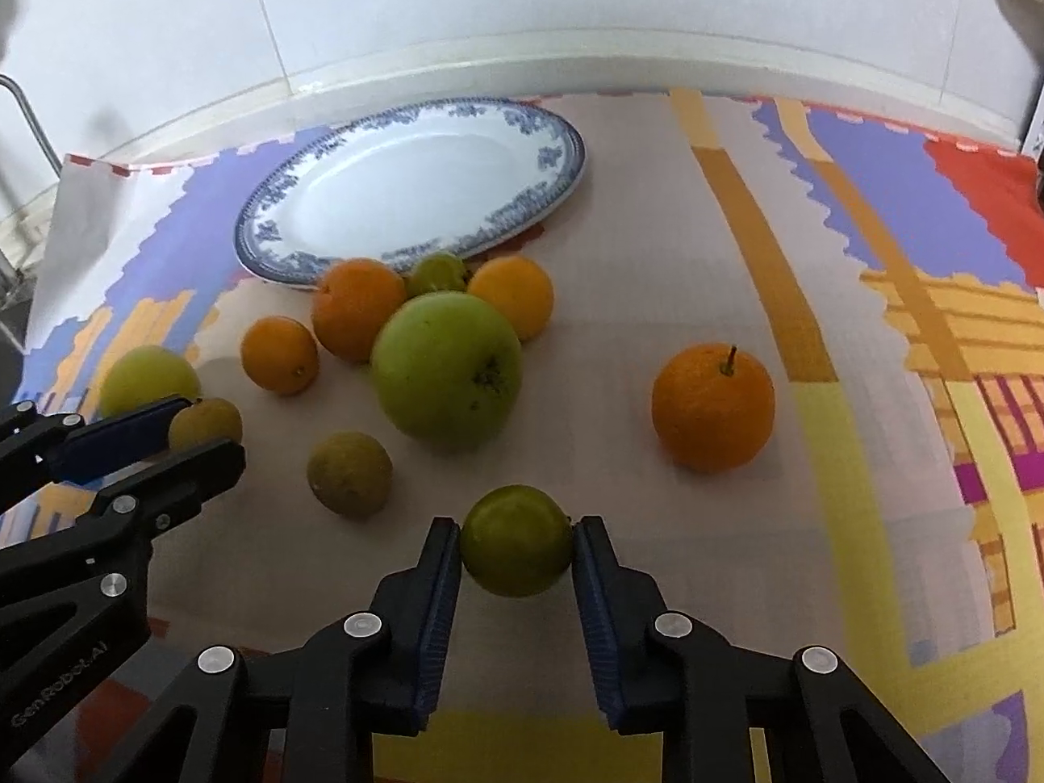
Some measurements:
how wide the small green lime at pixel column 515, row 539 is, in centimetres?
Answer:
From the image, the width of the small green lime at pixel column 515, row 539 is estimated at 2.6 centimeters.
narrower than 11 centimeters, the green apple at pixel column 448, row 357?
Answer:
yep
what depth is the bright patterned cloth at pixel column 905, row 332 at
I need it in centimetres.
Answer:
The distance between the lens and the bright patterned cloth at pixel column 905, row 332 is 18.0 centimeters.
Which would the camera see as farther away: the small green lime at pixel column 515, row 539 or the green apple at pixel column 448, row 357?
Answer:
Out of the small green lime at pixel column 515, row 539 and the green apple at pixel column 448, row 357, the one further from the camera is the green apple.
